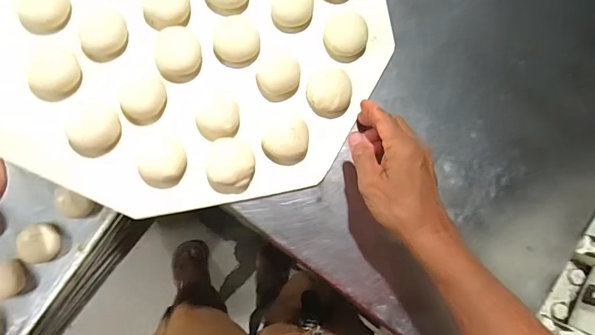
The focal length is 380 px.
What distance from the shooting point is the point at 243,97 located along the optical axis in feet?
1.36

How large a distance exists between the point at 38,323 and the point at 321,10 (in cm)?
55.5

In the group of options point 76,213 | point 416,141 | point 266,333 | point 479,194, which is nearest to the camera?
point 416,141

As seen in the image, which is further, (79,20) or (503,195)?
(503,195)

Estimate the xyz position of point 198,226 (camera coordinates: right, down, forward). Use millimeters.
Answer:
(-307, 184, 1180)

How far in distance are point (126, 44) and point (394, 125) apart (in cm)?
29.5

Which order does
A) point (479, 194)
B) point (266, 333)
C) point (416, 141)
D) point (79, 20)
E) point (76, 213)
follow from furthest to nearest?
point (266, 333) → point (76, 213) → point (479, 194) → point (79, 20) → point (416, 141)

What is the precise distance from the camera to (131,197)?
391 millimetres

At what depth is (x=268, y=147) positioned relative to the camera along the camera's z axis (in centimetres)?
40.4

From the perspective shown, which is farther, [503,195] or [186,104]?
[503,195]

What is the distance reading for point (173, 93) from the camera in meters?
0.41

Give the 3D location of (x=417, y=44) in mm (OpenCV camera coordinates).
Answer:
(144, -149, 457)

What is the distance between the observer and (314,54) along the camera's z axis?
429 mm

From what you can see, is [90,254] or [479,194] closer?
[479,194]

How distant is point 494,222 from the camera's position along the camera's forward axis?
451 millimetres

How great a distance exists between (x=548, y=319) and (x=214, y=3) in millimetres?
540

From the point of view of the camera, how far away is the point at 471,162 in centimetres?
45.2

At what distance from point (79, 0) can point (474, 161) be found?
1.567 ft

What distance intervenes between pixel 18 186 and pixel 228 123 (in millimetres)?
336

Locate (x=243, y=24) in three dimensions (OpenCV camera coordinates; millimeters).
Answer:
(-59, -156, 413)

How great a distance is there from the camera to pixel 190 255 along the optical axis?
1.15 m

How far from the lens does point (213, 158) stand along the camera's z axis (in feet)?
1.31

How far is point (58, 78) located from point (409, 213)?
1.220ft
